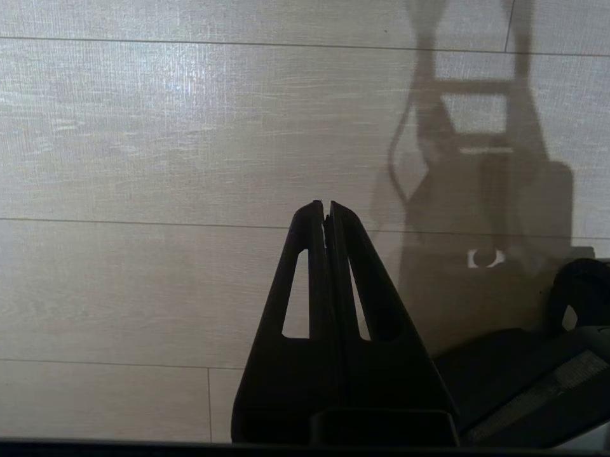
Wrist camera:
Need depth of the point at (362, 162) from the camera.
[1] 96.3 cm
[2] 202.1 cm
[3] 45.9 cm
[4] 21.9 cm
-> 3
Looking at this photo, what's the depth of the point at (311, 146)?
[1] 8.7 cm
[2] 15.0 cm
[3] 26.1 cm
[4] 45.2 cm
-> 4
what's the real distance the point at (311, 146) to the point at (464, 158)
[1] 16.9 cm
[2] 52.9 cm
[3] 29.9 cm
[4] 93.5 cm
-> 1
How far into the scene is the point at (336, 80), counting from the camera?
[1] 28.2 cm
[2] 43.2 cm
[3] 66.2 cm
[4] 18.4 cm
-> 2
